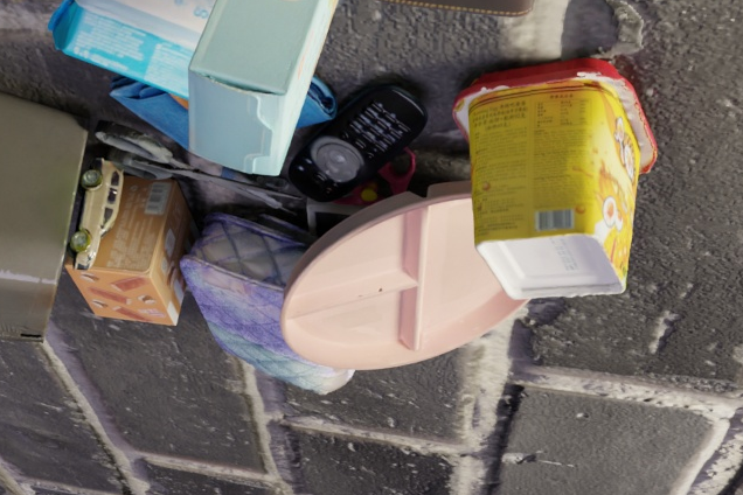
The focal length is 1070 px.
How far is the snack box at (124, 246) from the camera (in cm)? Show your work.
Edges: (109, 161), (110, 318)
Physical size across the line of sight: about 13.5 cm
Size in pixels = sqrt((110 - 109)^2 + (318 - 161)^2) = 157 px
Distance = focal length * physical size / size in pixels = 1070 * 13.5 / 157 = 92.0 cm
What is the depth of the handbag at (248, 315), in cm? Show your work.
Edges: (231, 214), (288, 384)
Physical size across the line of sight: about 15.8 cm
Size in pixels = sqrt((288 - 231)^2 + (384 - 214)^2) = 179 px
Distance = focal length * physical size / size in pixels = 1070 * 15.8 / 179 = 94.4 cm
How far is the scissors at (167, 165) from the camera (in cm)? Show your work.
Edges: (94, 133), (295, 213)
Physical size across the line of sight: about 17.0 cm
Size in pixels = sqrt((295 - 94)^2 + (213 - 133)^2) = 216 px
Distance = focal length * physical size / size in pixels = 1070 * 17.0 / 216 = 84.2 cm
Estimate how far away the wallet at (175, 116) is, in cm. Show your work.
Edges: (114, 99), (337, 102)
Physical size across the line of sight: about 15.9 cm
Size in pixels = sqrt((337 - 114)^2 + (102 - 99)^2) = 223 px
Distance = focal length * physical size / size in pixels = 1070 * 15.9 / 223 = 76.3 cm
